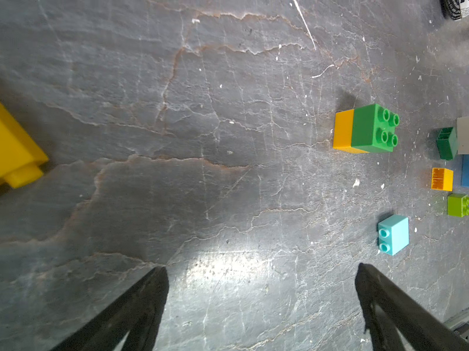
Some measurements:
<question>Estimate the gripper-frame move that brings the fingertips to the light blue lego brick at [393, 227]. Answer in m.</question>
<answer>In the end effector's own frame, reaching the light blue lego brick at [393, 227] takes a move of 0.145 metres right, 0.066 metres down and 0.105 metres forward.</answer>
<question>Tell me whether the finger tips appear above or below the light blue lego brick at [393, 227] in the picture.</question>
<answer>The finger tips appear below the light blue lego brick at [393, 227] in the picture.</answer>
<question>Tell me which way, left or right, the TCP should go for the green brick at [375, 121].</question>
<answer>Horizontally, the green brick at [375, 121] is offset from the gripper to the right.</answer>
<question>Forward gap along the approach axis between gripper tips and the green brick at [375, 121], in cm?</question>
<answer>Depth-wise, along the approach, the green brick at [375, 121] lies in front of the fingers by 9.0 centimetres.</answer>
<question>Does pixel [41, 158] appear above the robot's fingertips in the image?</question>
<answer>Yes.</answer>
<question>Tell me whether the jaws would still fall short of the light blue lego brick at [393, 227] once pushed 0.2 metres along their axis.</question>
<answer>no</answer>
